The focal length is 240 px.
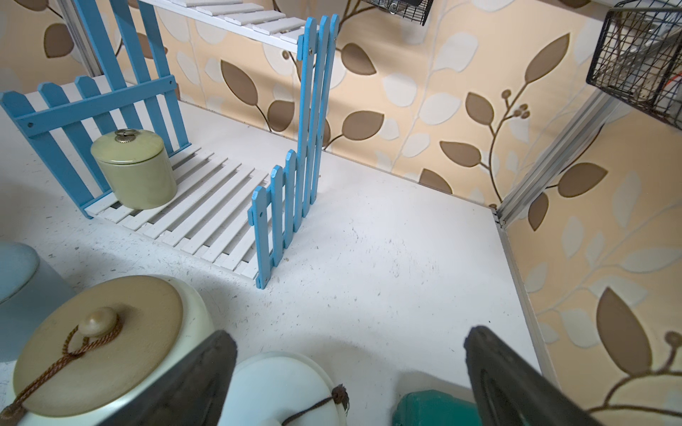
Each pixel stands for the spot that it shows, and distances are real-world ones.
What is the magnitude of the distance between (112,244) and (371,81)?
54.3cm

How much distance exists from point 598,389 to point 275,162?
2.179 ft

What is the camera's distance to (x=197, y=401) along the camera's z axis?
7.8 cm

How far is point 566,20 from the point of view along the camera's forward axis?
0.412m

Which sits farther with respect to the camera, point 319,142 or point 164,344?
point 319,142

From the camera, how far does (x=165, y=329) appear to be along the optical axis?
20.2 cm

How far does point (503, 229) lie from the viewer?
61.4 centimetres

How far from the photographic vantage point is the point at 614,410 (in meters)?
0.309

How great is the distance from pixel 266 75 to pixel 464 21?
430 mm

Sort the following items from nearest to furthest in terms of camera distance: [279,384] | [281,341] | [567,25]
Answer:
[279,384]
[281,341]
[567,25]

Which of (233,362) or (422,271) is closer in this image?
(233,362)

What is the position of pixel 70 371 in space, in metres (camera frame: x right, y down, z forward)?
(-0.193, 0.106, 0.167)

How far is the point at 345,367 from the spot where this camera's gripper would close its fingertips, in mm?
249

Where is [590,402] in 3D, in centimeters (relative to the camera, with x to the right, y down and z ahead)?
(34.4, 25.6, 33.6)

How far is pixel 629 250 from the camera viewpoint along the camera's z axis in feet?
1.147

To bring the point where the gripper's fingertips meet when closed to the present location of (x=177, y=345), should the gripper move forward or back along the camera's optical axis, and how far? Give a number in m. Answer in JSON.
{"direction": "forward", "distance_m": 0.106}

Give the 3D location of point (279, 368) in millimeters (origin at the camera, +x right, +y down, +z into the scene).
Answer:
(-53, 119, 190)

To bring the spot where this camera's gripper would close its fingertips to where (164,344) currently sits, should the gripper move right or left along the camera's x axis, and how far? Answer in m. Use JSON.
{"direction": "left", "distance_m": 0.150}

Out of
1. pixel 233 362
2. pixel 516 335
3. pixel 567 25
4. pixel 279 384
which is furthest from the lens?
pixel 567 25

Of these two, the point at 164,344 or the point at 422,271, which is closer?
the point at 164,344

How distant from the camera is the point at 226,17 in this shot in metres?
0.256

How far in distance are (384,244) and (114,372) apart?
0.377 meters

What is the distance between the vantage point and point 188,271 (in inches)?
13.58

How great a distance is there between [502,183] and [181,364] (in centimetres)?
69.4

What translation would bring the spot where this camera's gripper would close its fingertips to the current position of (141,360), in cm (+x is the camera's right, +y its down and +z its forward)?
(-15.9, 5.9, 8.9)

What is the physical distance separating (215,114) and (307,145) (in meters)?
0.453

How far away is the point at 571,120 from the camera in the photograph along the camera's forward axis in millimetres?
490
